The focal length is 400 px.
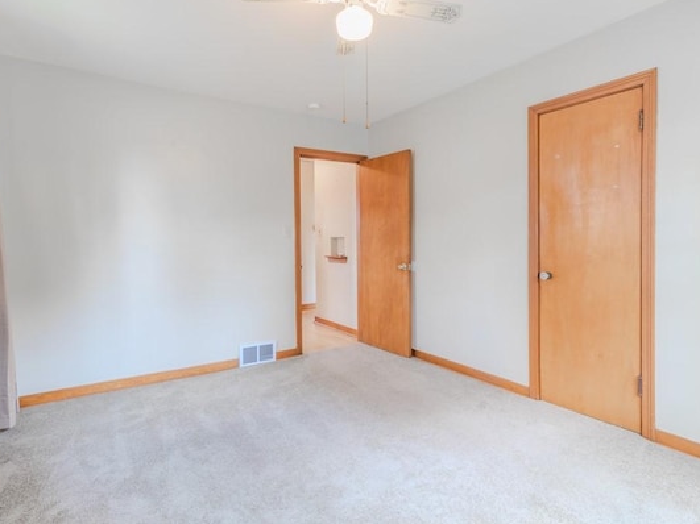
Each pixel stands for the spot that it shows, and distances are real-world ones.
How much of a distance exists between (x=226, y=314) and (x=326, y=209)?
2517 millimetres

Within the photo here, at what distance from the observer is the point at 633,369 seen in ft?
8.32

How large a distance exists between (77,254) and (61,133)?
3.05 ft

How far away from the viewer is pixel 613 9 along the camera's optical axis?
7.81ft

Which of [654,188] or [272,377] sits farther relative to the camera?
[272,377]

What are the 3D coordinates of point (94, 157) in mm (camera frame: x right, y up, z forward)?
(-2031, 833, 3184)

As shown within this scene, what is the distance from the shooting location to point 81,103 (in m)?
3.11

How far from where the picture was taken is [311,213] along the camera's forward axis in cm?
751

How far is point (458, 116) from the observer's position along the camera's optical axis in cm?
360

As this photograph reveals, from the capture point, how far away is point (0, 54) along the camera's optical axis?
282cm

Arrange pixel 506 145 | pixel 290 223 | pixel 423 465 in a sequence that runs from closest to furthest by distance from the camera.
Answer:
pixel 423 465 < pixel 506 145 < pixel 290 223

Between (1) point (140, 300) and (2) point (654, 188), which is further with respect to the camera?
(1) point (140, 300)

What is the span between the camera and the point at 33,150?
116 inches

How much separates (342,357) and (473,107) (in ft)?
8.88

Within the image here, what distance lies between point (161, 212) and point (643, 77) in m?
3.61

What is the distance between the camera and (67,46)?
2.71m

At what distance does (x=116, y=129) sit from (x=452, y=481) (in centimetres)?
349

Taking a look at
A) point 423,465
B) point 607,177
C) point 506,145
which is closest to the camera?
point 423,465

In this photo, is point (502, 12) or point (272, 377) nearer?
point (502, 12)

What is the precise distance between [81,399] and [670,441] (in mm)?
4005

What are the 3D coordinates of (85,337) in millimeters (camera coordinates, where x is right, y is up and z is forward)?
(-2109, -602, 3189)

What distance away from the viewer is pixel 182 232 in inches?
141

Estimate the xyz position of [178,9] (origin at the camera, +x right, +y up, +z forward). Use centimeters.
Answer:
(-98, 145, 230)
